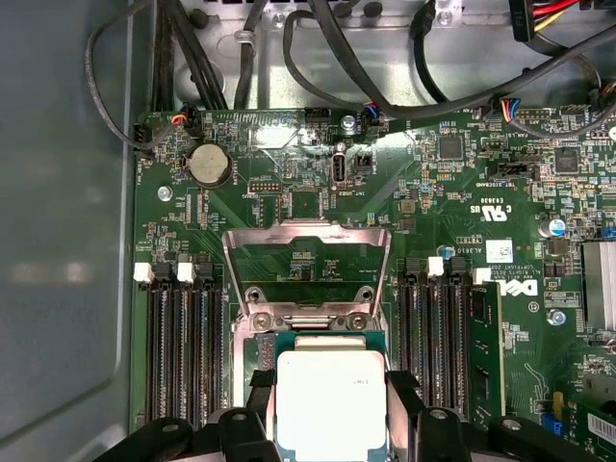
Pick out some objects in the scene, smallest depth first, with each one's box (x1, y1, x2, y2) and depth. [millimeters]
black cable: [308, 0, 616, 120]; 136 mm
black cable: [526, 33, 603, 89]; 176 mm
black memory slot: [449, 274, 471, 417]; 177 mm
black memory slot: [426, 277, 446, 407]; 183 mm
black memory slot: [398, 275, 413, 372]; 184 mm
black memory slot: [206, 290, 223, 416]; 187 mm
black memory slot: [145, 287, 160, 423]; 188 mm
black memory slot: [161, 288, 175, 417]; 188 mm
green motherboard: [131, 109, 616, 460]; 190 mm
black cable: [409, 0, 449, 103]; 205 mm
black cable: [164, 0, 228, 109]; 207 mm
black cable: [283, 0, 364, 111]; 212 mm
black cable: [234, 0, 269, 110]; 215 mm

